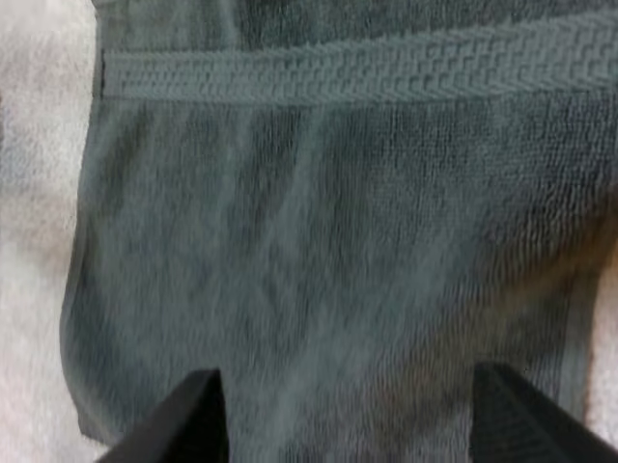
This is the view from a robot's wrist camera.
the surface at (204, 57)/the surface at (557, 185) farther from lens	The surface at (204, 57)
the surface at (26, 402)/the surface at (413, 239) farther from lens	The surface at (26, 402)
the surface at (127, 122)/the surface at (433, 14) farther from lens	The surface at (127, 122)
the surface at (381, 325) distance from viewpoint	250 millimeters
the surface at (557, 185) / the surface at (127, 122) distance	237 millimeters
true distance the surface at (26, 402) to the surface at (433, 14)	379 millimeters
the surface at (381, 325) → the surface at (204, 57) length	162 millimeters
